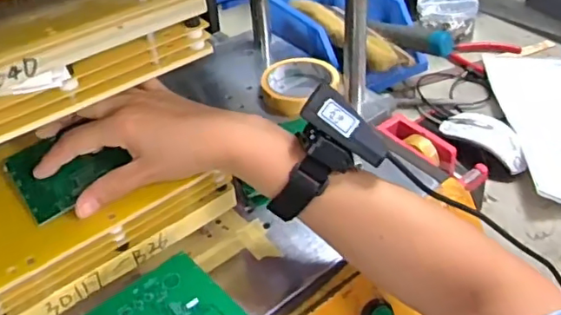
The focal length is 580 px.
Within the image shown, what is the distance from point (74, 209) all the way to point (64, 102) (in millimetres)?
97

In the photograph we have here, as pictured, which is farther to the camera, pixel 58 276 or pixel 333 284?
pixel 333 284

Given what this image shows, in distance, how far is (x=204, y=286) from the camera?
41.6cm

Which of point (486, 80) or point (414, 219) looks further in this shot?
point (486, 80)

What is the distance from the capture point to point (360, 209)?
1.351 feet

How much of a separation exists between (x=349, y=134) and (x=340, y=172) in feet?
0.096

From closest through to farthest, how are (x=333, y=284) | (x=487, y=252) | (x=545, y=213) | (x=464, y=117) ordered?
(x=487, y=252)
(x=333, y=284)
(x=545, y=213)
(x=464, y=117)

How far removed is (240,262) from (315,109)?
8.24 inches

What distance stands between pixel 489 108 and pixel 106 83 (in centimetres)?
53.3

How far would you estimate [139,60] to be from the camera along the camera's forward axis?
38.1 centimetres

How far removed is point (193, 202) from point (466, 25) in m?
0.585

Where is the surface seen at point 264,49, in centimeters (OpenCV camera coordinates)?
(-2.0, -14.5, 77.0)

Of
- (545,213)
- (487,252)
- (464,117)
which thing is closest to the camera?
(487,252)

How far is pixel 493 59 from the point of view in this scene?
2.708 feet

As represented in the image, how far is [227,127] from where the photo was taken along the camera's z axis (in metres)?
0.432

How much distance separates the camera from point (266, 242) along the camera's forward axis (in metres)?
0.512

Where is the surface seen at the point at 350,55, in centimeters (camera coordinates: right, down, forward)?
(7.9, -11.3, 63.2)

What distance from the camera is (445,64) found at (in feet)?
2.808

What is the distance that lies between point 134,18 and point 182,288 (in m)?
0.186

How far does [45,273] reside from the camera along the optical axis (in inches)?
16.49

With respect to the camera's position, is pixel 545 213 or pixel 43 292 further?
pixel 545 213

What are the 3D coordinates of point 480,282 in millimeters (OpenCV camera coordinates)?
(137, 85, 396)

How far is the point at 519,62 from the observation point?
823 millimetres
